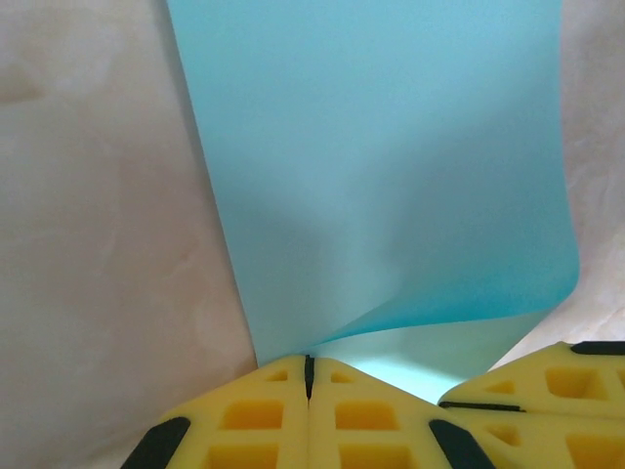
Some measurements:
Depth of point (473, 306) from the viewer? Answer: 11.6 cm.
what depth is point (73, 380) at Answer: 7.2 cm.
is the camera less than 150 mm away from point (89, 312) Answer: Yes.
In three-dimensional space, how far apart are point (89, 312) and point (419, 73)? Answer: 8.2 cm.
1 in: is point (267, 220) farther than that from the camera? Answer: Yes.
